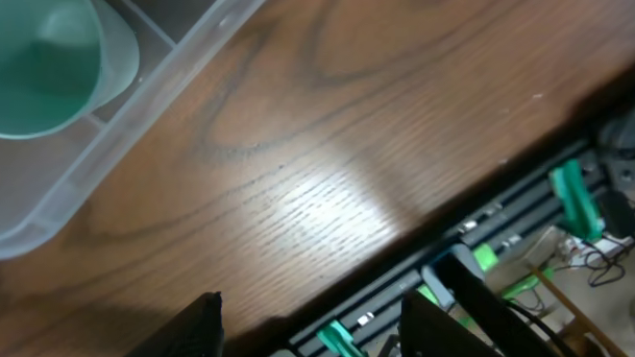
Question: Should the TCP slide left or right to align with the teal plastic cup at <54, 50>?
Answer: Hmm, left.

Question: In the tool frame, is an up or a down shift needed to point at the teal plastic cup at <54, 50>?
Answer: It's up in the gripper's frame.

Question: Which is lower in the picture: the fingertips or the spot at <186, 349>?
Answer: In the picture, the spot at <186, 349> appears lower than the fingertips.

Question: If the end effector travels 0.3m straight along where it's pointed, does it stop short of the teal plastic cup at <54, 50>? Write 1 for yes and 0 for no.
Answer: 0

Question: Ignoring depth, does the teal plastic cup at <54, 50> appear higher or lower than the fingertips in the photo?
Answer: In the photo, the teal plastic cup at <54, 50> appears higher than the fingertips.

